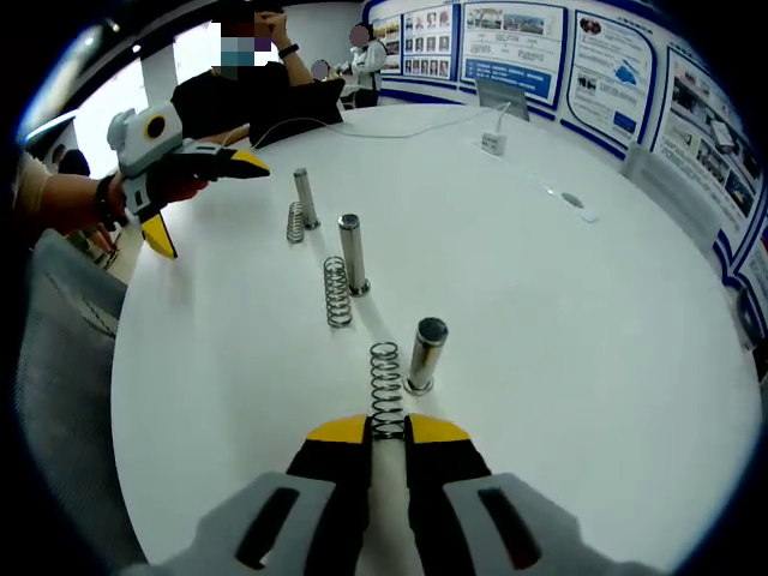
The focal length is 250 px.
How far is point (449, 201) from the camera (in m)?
0.251
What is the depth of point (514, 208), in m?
0.249
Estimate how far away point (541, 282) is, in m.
0.180
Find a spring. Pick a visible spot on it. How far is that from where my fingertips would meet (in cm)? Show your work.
Where the fingertips would meet: at (396, 411), depth ~ 12.5 cm
Spring: at (385, 365), depth ~ 14.1 cm
Forward = object depth - fingertip depth = 14.1 - 12.5 = 1.6 cm
Right of the fingertips ~ -0.6 cm
Down from the fingertips ~ -2.2 cm
Straight-line distance = sqrt(forward**2 + right**2 + down**2) = sqrt(1.6**2 + (-0.6)**2 + (-2.2)**2) = 2.8 cm
